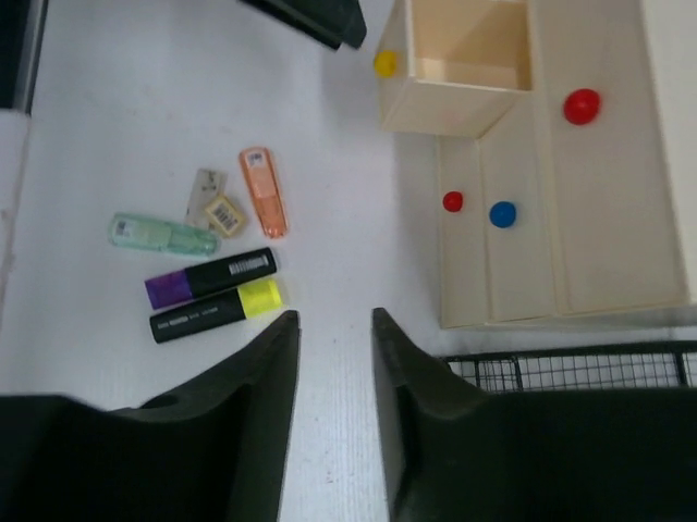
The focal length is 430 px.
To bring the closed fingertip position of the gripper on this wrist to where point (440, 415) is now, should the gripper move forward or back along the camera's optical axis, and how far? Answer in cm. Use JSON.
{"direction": "back", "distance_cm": 10.6}

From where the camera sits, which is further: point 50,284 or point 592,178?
point 50,284

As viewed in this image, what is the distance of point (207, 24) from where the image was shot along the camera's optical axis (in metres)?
0.412

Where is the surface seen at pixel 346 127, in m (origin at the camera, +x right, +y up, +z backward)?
(-0.004, 0.134, -0.422)

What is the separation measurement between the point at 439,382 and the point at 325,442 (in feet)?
1.006

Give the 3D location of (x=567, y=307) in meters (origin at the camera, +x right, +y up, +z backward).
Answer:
(0.122, -0.024, -0.241)

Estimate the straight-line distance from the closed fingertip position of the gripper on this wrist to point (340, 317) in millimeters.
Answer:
237

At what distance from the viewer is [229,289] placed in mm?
359

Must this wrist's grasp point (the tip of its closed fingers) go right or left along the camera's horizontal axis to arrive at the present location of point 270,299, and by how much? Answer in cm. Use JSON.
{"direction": "left", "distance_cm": 6.2}

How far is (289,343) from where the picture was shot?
116 millimetres

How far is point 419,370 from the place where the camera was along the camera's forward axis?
9.1cm

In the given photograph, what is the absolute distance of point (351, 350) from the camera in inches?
14.99

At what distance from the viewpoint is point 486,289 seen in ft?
1.074

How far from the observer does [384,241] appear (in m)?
0.408

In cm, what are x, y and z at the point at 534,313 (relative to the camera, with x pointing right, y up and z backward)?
(11.6, -3.1, -27.0)

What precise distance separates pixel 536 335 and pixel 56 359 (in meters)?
0.420

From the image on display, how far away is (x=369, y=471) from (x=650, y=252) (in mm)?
278

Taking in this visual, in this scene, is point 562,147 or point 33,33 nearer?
point 562,147

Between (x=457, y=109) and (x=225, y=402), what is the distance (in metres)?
0.286

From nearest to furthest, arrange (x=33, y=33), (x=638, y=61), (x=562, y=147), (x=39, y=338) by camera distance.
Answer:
(x=638, y=61) → (x=562, y=147) → (x=39, y=338) → (x=33, y=33)

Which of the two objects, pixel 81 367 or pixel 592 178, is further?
pixel 81 367

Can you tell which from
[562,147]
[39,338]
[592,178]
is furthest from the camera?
[39,338]

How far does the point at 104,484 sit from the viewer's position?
37mm

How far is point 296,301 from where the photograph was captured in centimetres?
37.9

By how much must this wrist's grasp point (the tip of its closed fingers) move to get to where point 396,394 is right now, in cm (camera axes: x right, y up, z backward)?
(1.4, -0.4, 7.2)

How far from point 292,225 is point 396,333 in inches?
11.25

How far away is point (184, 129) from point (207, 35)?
4.02 inches
